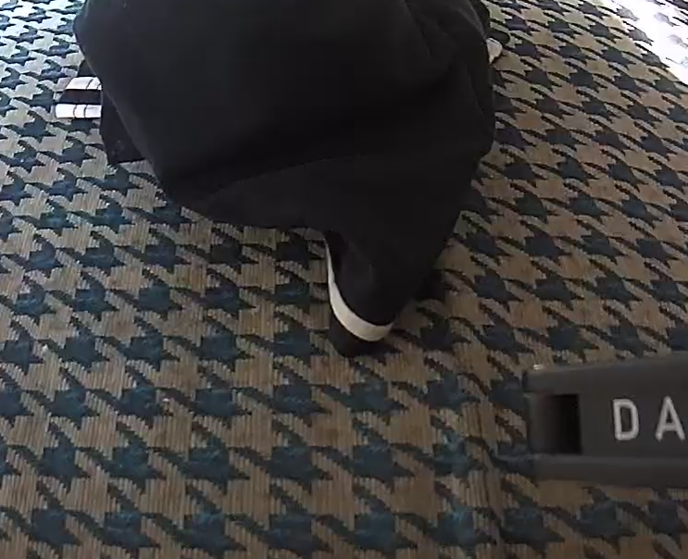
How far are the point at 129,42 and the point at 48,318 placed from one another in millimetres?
104

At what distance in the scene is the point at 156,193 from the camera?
0.275 metres

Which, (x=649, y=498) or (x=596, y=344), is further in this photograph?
(x=596, y=344)

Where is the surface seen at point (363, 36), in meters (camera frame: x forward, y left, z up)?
(0.219, -0.009, 0.081)

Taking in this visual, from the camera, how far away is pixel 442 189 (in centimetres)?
23.2

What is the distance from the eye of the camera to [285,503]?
18.8cm

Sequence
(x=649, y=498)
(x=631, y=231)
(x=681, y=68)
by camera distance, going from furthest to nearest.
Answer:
(x=681, y=68), (x=631, y=231), (x=649, y=498)

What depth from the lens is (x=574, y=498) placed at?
189 millimetres

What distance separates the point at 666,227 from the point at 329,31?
0.156 metres

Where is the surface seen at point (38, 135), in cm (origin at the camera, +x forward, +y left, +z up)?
(30.1, 14.0, 7.3)

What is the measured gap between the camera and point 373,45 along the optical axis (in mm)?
222

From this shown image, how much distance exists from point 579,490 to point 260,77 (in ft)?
0.522

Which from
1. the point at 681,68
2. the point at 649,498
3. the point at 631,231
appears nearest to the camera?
the point at 649,498

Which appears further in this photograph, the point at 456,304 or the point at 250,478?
the point at 456,304

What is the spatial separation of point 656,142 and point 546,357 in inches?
5.75

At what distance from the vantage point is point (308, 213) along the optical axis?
214 mm

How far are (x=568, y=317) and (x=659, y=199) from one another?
0.293ft

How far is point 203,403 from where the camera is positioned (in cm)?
21.0

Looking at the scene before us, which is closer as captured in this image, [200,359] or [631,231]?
[200,359]

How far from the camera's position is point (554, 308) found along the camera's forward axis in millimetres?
236

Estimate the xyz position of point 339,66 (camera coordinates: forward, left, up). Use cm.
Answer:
(21.8, 0.0, 7.0)

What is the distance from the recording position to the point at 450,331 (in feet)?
0.735

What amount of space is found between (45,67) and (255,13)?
18.4 centimetres
